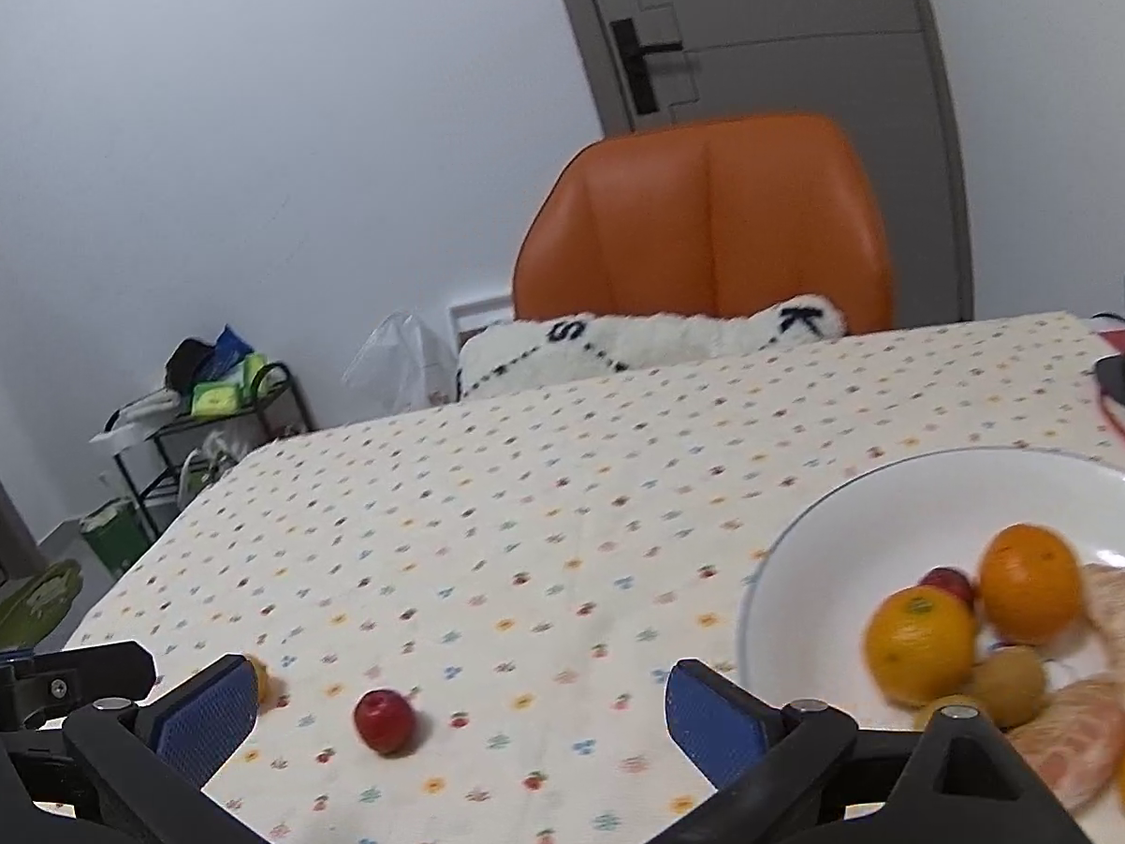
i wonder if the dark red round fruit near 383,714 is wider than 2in nope
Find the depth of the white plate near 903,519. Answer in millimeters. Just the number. 236
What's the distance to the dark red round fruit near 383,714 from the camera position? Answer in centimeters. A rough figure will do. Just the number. 25
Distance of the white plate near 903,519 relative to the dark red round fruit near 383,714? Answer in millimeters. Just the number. 216
